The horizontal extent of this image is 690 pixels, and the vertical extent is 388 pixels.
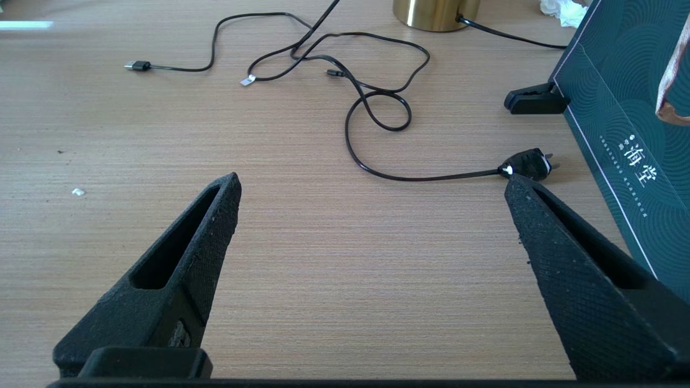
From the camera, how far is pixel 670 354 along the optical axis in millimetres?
62

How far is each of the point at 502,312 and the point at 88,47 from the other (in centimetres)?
58.3

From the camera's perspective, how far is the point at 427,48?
1.501 feet

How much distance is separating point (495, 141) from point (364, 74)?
175mm

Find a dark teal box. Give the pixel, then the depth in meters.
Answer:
(626, 134), 0.306 meters

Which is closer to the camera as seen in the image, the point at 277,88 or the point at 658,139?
the point at 658,139

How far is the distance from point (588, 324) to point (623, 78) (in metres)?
0.327

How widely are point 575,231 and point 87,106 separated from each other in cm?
48.8

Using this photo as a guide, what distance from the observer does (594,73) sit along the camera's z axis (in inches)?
13.48

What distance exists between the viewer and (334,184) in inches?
13.44

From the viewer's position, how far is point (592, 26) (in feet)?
1.127

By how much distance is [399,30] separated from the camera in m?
0.479

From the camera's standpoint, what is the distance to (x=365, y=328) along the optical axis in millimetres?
269

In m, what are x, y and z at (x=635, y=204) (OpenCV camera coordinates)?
(0.248, 0.009, 0.296)

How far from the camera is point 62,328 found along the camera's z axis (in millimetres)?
262

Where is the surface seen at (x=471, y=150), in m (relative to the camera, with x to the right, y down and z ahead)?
(0.131, -0.047, 0.365)

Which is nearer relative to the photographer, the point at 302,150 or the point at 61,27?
the point at 302,150

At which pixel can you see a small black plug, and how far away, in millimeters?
(531, 164), 332 millimeters

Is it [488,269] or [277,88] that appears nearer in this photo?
[488,269]
